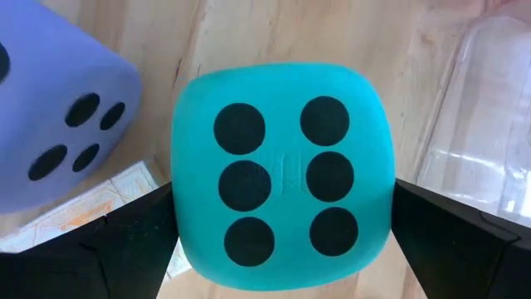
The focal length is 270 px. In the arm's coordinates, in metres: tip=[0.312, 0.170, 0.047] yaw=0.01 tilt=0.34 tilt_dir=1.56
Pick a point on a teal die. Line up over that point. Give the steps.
Teal die: pixel (280, 169)
Where the gripper would land: (290, 194)
Error right in the image ≈ -0.005 m
Error up in the image ≈ 0.011 m
Image right, in the arm's axes = (cos(yaw), sin(yaw)) = (cos(0.01), sin(0.01)) = (1.000, 0.010)
Image up, in the arm's axes = (-sin(yaw), cos(yaw)) = (-0.010, 1.000)
Move = error right · image right + error up · image up = -0.005 · (1.000, 0.010) + 0.011 · (-0.010, 1.000) = (-0.005, 0.011) m
Goal = tip + move = (0.312, 0.170) + (-0.005, 0.011) = (0.307, 0.181) m
Length of the move = √((-0.005)² + 0.011²) = 0.012 m
Lined up before moving (within 0.02 m)? 0.012 < 0.02, so yes
